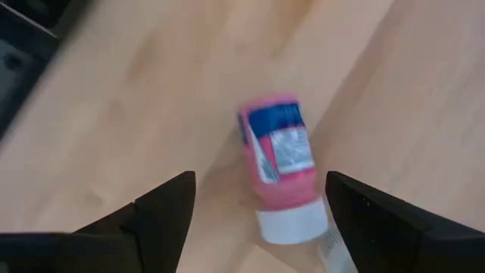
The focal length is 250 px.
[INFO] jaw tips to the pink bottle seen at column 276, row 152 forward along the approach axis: 2.5 cm.
